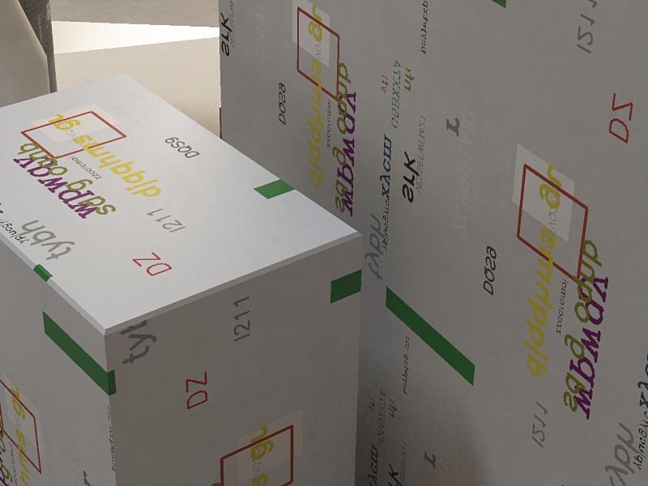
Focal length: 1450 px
the point at (538, 70) depth estimate ... 10 inches
3D distance between the point at (29, 445) and the point at (313, 194) ... 3 inches
measured depth of the point at (29, 445) ... 13 inches
sensor-to-point at (333, 125) distance ... 13 inches
